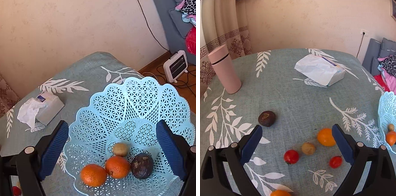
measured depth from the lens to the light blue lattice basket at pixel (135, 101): 10.1 in
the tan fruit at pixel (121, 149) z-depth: 8.2 in
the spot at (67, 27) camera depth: 41.7 in
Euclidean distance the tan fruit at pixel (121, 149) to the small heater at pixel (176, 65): 48.3 in
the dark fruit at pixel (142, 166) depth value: 6.4 in
